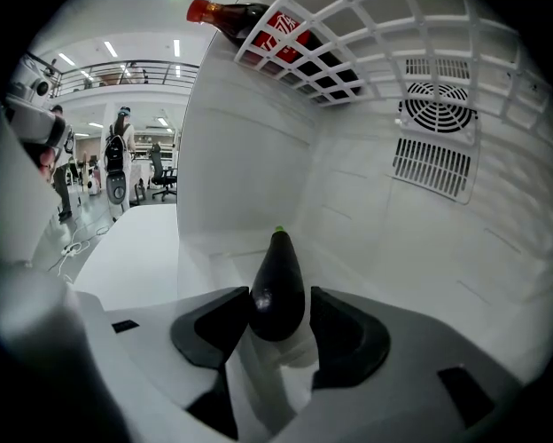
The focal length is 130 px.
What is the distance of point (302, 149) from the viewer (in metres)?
0.20

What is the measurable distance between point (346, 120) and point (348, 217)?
151mm

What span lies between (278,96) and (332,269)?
0.26 meters

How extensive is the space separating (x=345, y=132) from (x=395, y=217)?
0.469 ft

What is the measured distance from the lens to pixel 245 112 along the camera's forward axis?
0.14 m

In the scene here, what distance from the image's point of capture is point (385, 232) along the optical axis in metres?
0.14

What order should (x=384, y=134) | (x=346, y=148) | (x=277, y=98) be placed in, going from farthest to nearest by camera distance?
(x=346, y=148) → (x=277, y=98) → (x=384, y=134)

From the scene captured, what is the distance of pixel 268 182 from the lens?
201 millimetres

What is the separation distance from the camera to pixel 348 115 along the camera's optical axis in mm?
159

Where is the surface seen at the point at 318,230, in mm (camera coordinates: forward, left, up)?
(222, -72, -15)

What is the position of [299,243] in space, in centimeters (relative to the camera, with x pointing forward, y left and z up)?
(23.2, -4.1, -3.9)

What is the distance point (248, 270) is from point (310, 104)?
26.3 centimetres

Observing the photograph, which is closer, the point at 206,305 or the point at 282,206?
the point at 206,305

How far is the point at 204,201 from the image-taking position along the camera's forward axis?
6.54 inches

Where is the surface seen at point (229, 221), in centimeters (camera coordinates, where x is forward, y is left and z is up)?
(19.7, 7.0, 0.0)

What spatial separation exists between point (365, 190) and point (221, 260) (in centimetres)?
20.9

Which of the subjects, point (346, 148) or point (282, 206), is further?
point (282, 206)

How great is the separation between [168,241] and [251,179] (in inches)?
9.29

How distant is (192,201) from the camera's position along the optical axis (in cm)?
15.8

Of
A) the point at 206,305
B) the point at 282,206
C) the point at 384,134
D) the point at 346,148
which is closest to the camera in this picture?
the point at 206,305

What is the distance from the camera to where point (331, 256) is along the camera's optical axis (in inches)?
7.91

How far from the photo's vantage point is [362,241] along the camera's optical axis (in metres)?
0.16

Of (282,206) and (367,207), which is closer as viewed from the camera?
(367,207)
